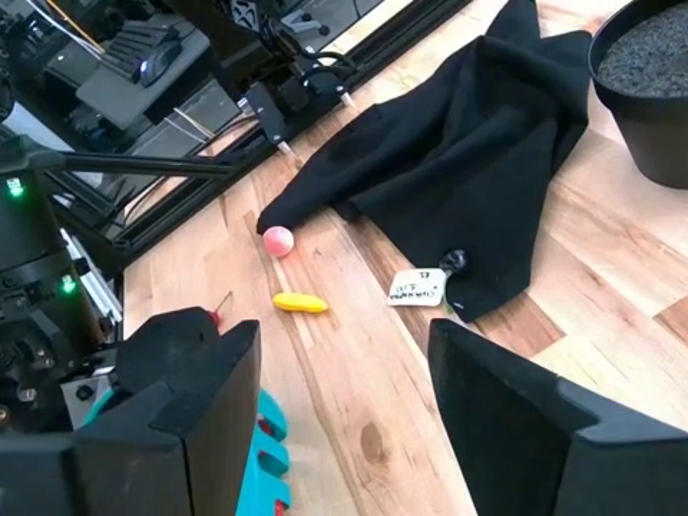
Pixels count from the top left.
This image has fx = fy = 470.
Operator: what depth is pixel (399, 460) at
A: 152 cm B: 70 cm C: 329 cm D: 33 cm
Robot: D
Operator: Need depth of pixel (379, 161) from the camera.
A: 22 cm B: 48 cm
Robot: B
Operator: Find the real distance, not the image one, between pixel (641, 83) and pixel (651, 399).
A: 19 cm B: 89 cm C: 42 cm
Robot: A
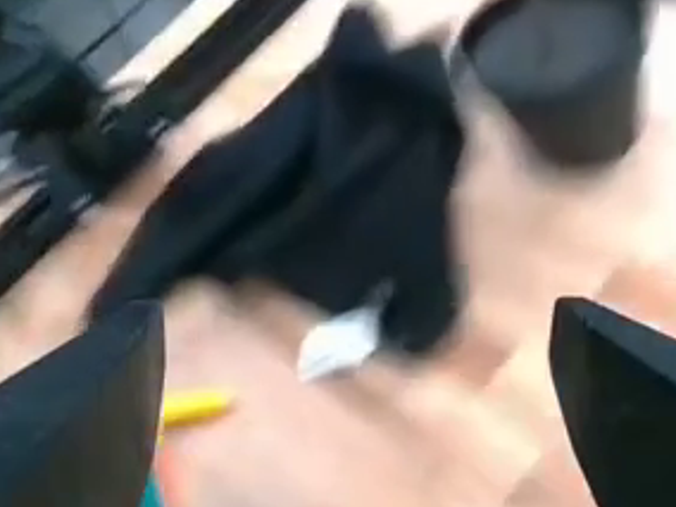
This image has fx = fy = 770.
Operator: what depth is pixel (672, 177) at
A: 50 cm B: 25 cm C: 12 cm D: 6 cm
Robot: A
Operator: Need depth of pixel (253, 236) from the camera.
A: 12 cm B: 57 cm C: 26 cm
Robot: B
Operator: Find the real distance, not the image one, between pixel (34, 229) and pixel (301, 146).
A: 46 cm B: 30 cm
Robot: B
